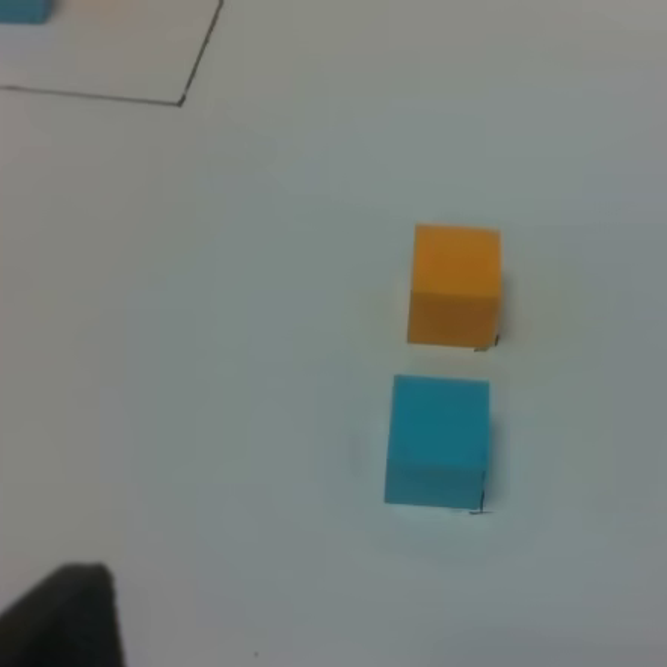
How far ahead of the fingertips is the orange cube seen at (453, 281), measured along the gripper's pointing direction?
293 millimetres.
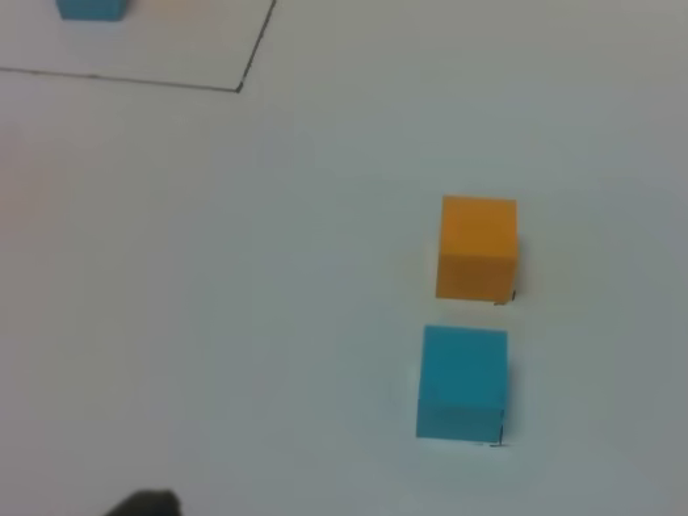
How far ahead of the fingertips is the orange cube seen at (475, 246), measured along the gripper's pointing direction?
293 millimetres.
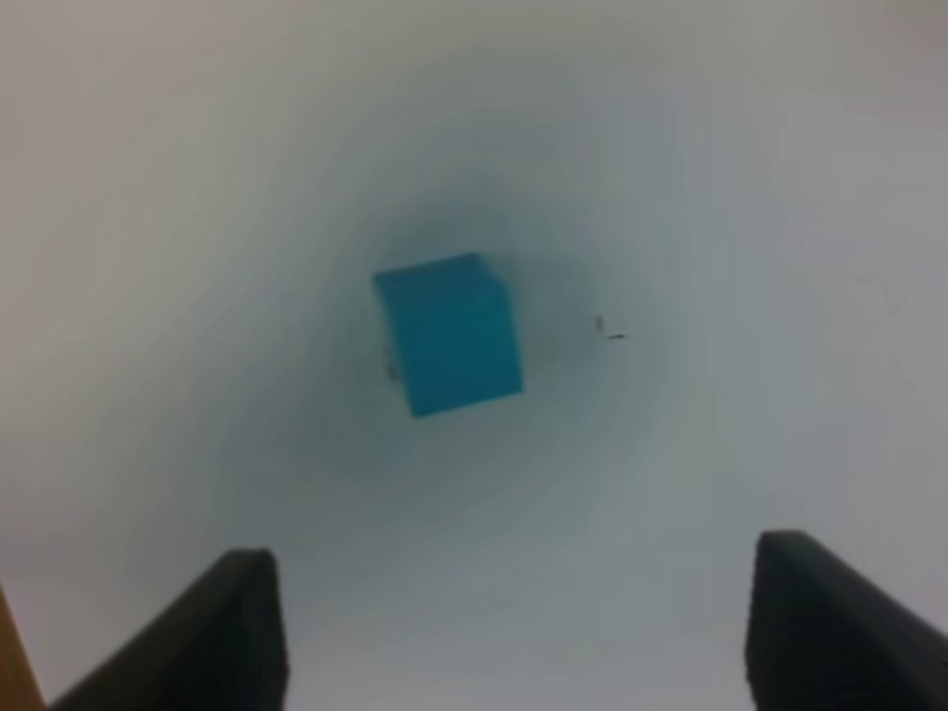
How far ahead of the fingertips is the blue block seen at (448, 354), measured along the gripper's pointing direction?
178 millimetres.
